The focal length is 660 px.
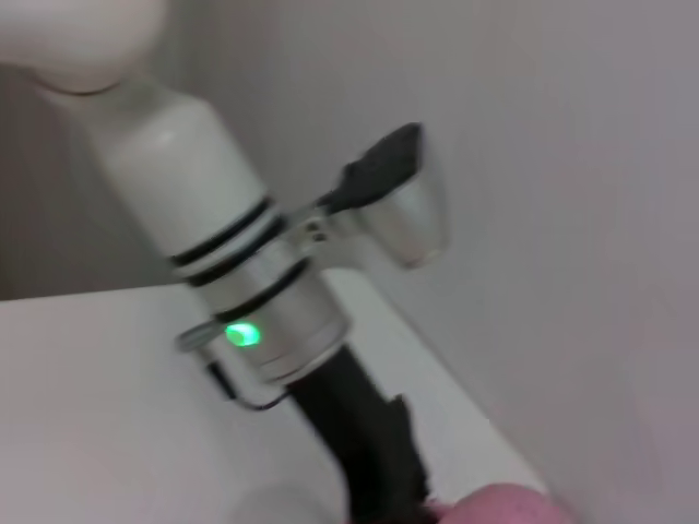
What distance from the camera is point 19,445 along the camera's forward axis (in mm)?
525

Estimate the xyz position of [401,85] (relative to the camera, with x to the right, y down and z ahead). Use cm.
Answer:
(4.7, -18.7, 69.4)

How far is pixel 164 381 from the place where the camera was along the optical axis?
0.609 metres

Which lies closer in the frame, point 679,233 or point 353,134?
point 679,233

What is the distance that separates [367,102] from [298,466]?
409 millimetres

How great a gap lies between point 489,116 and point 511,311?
0.590ft

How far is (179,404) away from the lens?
1.922 ft

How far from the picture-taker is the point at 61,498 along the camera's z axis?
0.491 metres

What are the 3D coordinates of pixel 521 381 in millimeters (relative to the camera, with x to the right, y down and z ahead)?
(152, 109, 615)

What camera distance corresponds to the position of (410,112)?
0.690 meters

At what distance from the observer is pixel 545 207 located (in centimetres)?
56.5

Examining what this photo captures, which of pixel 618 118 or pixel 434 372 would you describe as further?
pixel 434 372

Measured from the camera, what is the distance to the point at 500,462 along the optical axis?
626 millimetres

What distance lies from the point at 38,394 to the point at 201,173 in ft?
1.147

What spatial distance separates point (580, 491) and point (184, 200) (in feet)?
1.446

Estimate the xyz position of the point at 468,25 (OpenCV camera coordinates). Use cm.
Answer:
(10.0, -21.5, 60.1)

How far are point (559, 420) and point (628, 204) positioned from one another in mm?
201

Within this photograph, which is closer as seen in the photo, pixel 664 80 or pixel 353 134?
pixel 664 80

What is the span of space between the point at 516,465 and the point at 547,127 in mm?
312

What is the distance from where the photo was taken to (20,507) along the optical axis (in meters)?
0.481

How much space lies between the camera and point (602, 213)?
51.9cm
